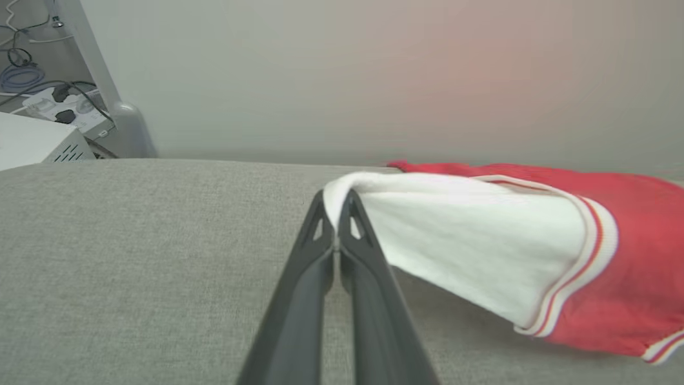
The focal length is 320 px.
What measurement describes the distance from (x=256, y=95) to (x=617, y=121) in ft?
1.778

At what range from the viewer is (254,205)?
0.770ft

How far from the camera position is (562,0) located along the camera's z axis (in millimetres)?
348

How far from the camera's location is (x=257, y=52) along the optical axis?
1.262 feet

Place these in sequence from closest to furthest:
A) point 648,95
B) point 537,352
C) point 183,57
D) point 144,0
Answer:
point 537,352 → point 144,0 → point 183,57 → point 648,95

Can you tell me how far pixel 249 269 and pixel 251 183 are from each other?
82mm

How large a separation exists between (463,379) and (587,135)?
491 millimetres

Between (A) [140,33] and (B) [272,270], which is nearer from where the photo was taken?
(B) [272,270]

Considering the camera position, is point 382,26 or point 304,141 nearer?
point 382,26

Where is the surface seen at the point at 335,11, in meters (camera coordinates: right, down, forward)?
(-0.007, -0.209, 0.350)

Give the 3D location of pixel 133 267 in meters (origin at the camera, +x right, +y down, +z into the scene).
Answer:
(-0.128, 0.046, 0.186)

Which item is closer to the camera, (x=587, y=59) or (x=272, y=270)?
(x=272, y=270)

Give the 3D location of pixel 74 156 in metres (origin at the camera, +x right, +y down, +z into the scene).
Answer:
(-0.496, -0.066, 0.539)

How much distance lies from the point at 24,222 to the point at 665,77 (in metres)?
0.725

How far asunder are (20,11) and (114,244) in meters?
1.545

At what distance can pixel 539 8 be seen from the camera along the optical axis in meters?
0.354

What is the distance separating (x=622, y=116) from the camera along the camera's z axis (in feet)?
1.552

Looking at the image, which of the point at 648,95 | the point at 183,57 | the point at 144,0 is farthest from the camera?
the point at 648,95

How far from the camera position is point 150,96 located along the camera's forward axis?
43.2 cm

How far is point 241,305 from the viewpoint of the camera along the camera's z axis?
18.1 centimetres

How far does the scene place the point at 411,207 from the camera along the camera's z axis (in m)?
0.130

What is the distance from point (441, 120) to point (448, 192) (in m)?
0.366

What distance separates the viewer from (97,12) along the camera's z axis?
33.8 cm
